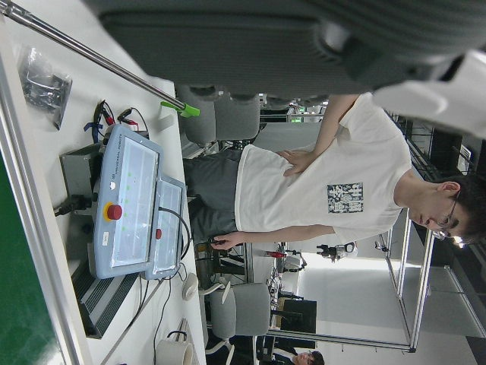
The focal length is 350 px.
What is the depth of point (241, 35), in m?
0.080
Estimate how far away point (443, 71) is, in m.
0.084
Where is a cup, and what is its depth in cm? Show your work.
Pixel: (171, 353)
Opposite edges: (156, 347), (192, 347)
Size in pixels = 192 - 156 = 36 px
Real size ≈ 10.2 cm
Distance from the camera = focal length × real size / size in pixels = 350 × 10.2 / 36 = 99.2 cm
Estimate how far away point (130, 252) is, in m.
0.736
